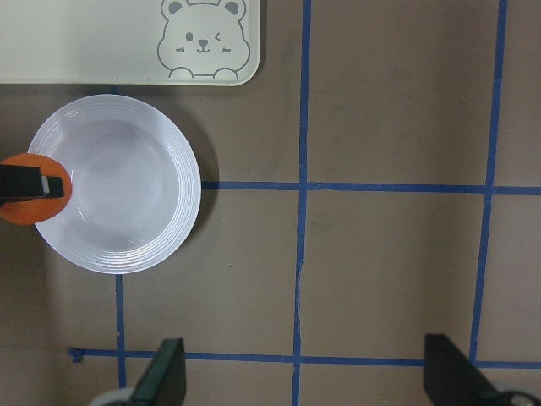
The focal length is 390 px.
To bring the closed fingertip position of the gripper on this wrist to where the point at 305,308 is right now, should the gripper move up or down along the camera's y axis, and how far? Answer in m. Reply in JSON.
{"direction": "down", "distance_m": 0.085}

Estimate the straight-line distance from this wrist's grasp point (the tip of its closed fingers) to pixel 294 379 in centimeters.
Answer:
42.6

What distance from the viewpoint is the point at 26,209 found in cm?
38.4

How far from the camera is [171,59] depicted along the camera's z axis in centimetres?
48.8

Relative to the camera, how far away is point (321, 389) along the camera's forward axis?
54.2 cm

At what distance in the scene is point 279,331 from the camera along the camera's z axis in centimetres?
53.3

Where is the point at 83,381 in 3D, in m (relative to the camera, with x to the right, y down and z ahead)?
(-0.273, 0.256, 0.551)

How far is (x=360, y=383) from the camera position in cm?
53.9

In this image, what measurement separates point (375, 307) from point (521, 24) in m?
0.40

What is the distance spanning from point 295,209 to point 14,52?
0.41 m

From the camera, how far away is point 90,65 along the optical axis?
0.49 meters

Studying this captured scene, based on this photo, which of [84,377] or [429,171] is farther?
[84,377]

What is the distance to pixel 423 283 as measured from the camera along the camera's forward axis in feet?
1.70

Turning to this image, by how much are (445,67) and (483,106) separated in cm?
6.8

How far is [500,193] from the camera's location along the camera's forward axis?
500 millimetres

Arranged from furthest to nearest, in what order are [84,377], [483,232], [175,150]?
1. [84,377]
2. [483,232]
3. [175,150]

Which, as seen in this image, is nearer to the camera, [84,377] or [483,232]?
[483,232]

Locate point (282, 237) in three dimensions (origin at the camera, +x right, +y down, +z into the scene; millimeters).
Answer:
(9, 48, 516)

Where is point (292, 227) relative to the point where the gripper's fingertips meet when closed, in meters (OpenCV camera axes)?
(0.011, -0.025, 0.354)

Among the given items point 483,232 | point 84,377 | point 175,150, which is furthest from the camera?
point 84,377

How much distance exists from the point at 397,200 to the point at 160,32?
0.37m

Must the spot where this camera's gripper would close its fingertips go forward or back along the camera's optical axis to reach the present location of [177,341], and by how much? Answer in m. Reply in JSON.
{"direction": "back", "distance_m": 0.019}

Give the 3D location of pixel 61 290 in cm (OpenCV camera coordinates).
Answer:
(-29.4, 12.4, 53.5)

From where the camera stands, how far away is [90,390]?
55.3 cm

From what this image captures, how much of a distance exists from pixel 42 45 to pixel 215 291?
38.5 cm

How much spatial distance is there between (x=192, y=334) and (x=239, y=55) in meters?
0.38

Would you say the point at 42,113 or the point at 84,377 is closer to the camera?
the point at 42,113
